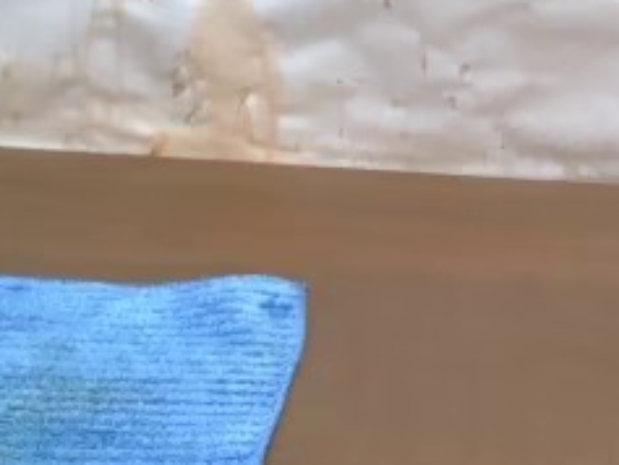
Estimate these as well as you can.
What's the distance from my viewpoint to the point at (1, 116)? No need to be exact. Spell it out.
Answer:
Sixty-three centimetres
between the point at (429, 233) and the point at (586, 400) which is further from camera
Answer:
The point at (429, 233)
i need the depth for the point at (181, 171)
No need to be exact. Spell it out.
Answer:
Sixty-one centimetres
How far does the camera sit from the point at (586, 19)? No need to be exact. Spell it out.
Answer:
Fifty-six centimetres
What depth does the camera see the point at (30, 382) at? No need to be exact. Spell it out.
Answer:
Forty centimetres
